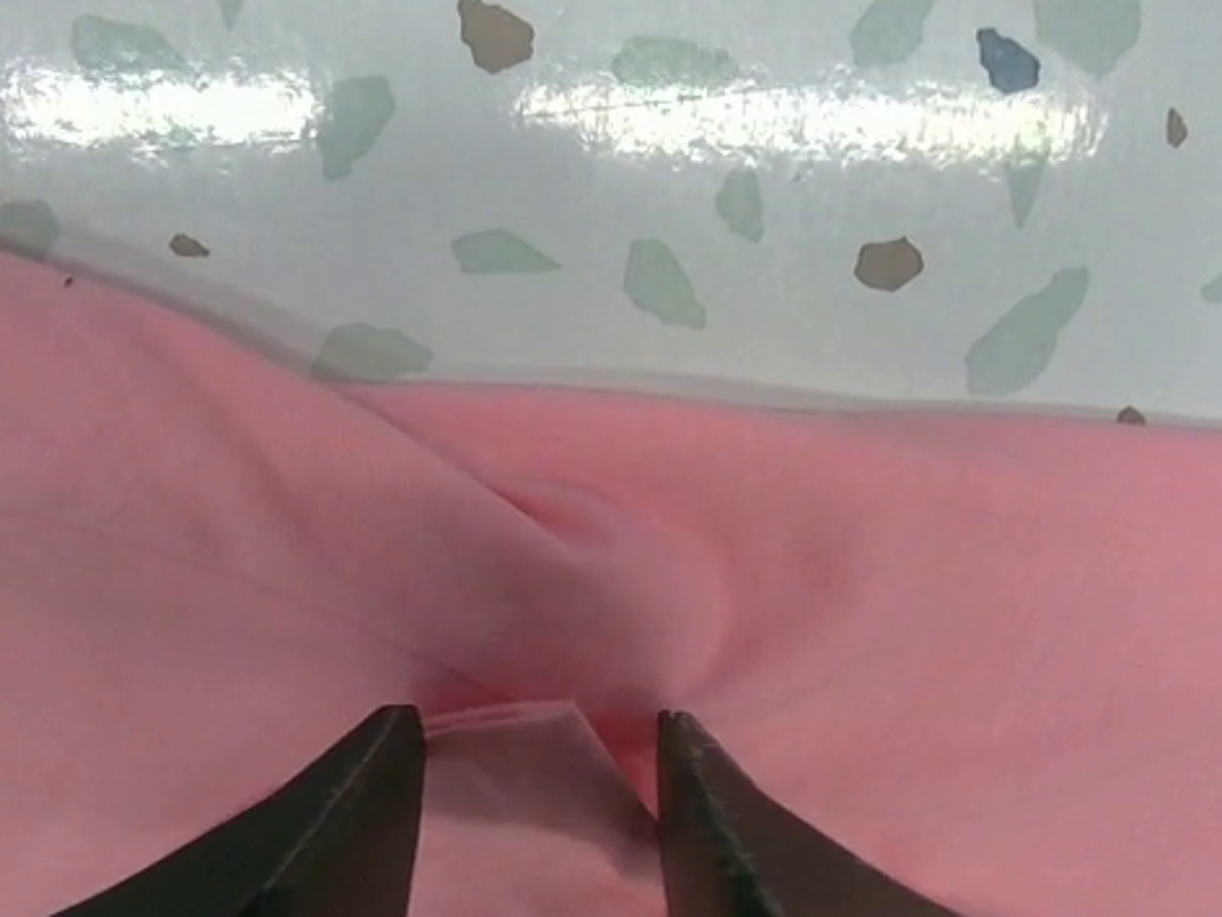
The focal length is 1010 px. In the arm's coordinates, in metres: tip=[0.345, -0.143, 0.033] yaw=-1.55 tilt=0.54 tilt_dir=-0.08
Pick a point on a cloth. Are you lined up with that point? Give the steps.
Cloth: at (89, 568)
Spot straight below the gripper: (535, 722)
Offset right in the image ≈ -0.061 m
Offset up in the image ≈ 0.025 m
Image right, in the arm's axes = (cos(yaw), sin(yaw)) = (cos(-1.55), sin(-1.55)) = (0.021, -1.000)
Image up, in the arm's axes = (-sin(yaw), cos(yaw)) = (1.000, 0.021)
Move = offset right × image right + offset up × image up = -0.061 × (0.021, -1.000) + 0.025 × (1.000, 0.021) = (0.024, 0.062) m
Goal = tip + move = (0.345, -0.143) + (0.024, 0.062) = (0.369, -0.081) m
Length of the move = √(0.024² + 0.062²) = 0.066 m
Lined up (within 0.02 m)? 0.066 ≥ 0.02, so no
